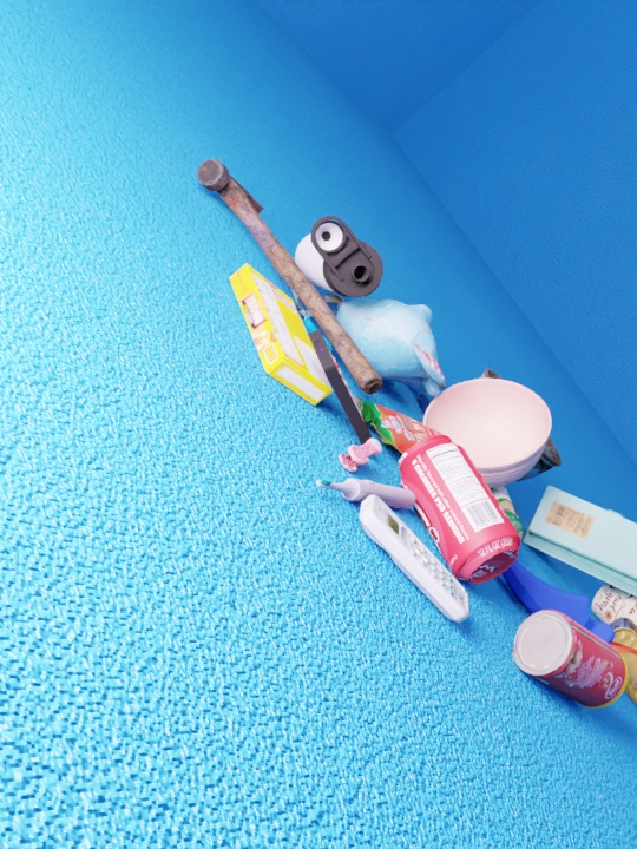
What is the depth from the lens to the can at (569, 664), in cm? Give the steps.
Edge pixels: (515, 632), (623, 690)
Physical size parallel to the image plane ≈ 12.0 cm
Size in pixels = √((623 - 515)² + (690 - 632)²) = 123 px
Focal length ≈ 1080 px
Distance = focal length × physical size / size in pixels = 1080 × 12.0 / 123 = 105.4 cm
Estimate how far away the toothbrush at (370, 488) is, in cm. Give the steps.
Edge pixels: (317, 483), (415, 498)
Physical size parallel to the image plane ≈ 8.8 cm
Size in pixels = √((415 - 317)² + (498 - 483)²) = 99 px
Distance = focal length × physical size / size in pixels = 1080 × 8.8 / 99 = 96.0 cm
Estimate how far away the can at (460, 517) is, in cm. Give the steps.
Edge pixels: (416, 444), (500, 574)
Physical size parallel to the image plane ≈ 15.4 cm
Size in pixels = √((500 - 416)² + (574 - 444)²) = 155 px
Distance = focal length × physical size / size in pixels = 1080 × 15.4 / 155 = 107.3 cm
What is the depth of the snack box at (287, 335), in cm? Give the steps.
Edge pixels: (249, 264), (309, 402)
Physical size parallel to the image plane ≈ 14.8 cm
Size in pixels = √((309 - 249)² + (402 - 264)²) = 150 px
Distance = focal length × physical size / size in pixels = 1080 × 14.8 / 150 = 106.6 cm
